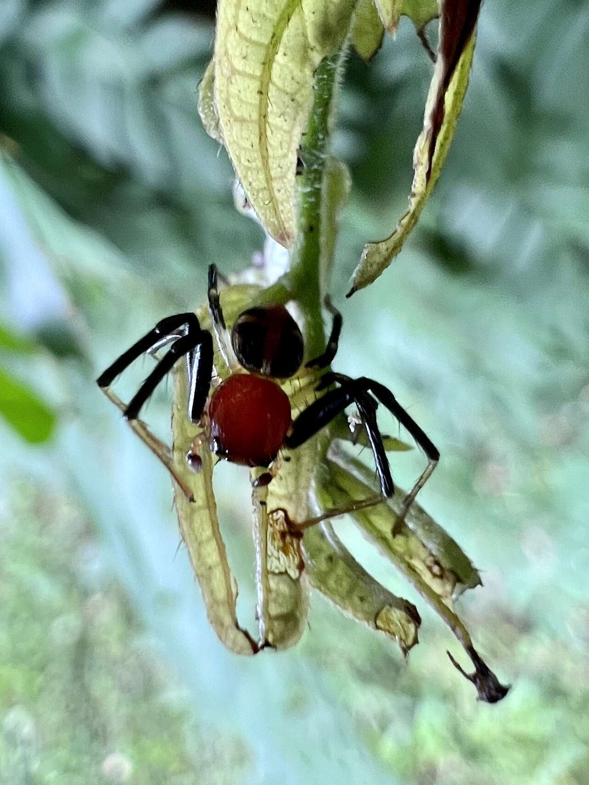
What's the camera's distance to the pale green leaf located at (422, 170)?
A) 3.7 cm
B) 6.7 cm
A
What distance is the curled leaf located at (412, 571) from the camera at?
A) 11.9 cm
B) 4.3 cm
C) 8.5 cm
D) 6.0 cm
B
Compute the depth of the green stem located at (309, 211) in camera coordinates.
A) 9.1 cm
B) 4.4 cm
B
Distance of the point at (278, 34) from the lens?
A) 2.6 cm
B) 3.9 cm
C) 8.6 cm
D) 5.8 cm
B
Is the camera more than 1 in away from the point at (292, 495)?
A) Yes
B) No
A
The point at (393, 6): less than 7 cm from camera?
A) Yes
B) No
A
